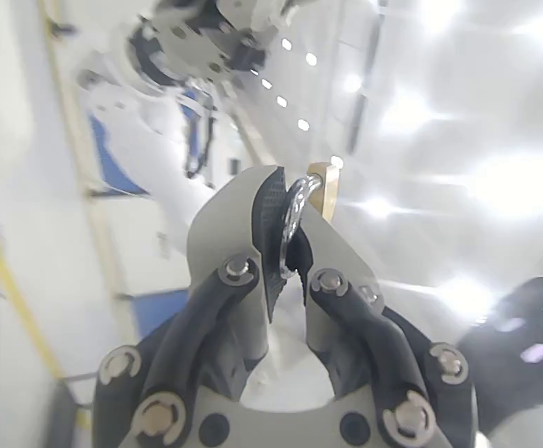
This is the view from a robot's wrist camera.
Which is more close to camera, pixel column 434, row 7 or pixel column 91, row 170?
pixel column 91, row 170
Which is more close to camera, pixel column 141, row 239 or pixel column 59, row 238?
pixel column 59, row 238
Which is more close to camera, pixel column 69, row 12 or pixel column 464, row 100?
pixel column 69, row 12
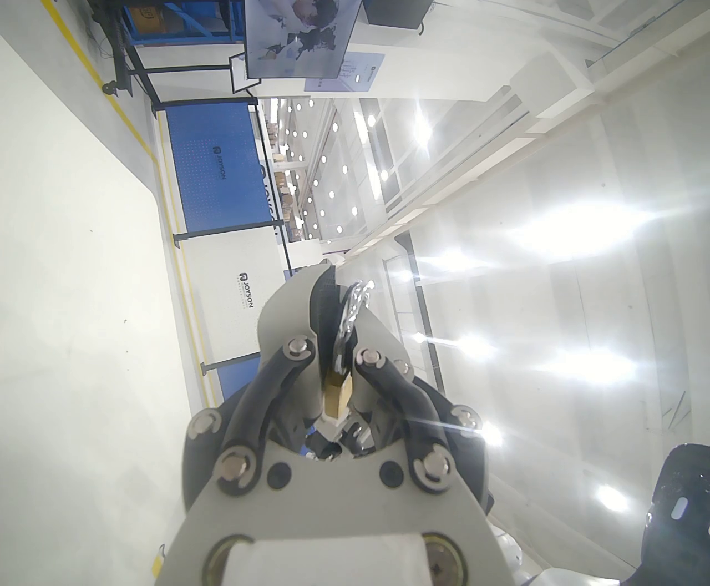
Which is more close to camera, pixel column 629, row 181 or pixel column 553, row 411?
pixel column 629, row 181
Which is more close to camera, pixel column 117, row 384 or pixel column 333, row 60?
pixel column 117, row 384
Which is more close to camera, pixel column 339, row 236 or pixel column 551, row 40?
pixel column 551, row 40
